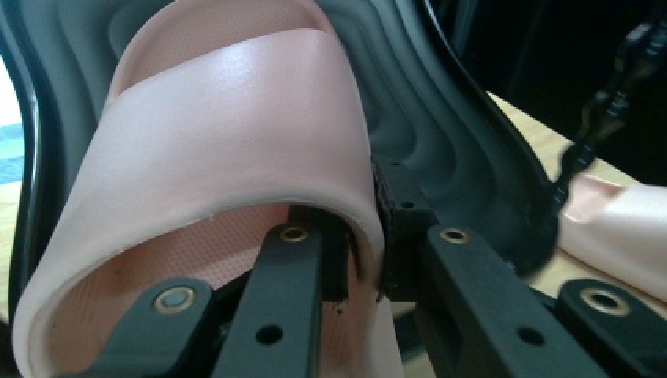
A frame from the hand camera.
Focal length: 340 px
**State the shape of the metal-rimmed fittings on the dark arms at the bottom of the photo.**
The metal-rimmed fittings are round.

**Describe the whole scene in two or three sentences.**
A dark gripper is at the edge of a pale pink slide slipper that fills much of the view, with another pale pink item partly visible at the right. Behind the slipper is a dark, glossy object with wavy ridges, and a light wood-like surface shows around it.

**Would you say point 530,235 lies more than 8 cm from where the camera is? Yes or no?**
Yes.

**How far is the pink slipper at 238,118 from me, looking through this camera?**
It's about 9.1 cm away.

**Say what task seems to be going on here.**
The gripper seems to be grasping or handling a pink slipper by its strap.

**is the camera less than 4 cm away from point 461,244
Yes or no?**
No.

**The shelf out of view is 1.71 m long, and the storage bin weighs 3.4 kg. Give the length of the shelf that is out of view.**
The shelf is 1.71 m long.

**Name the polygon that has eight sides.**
An octagon

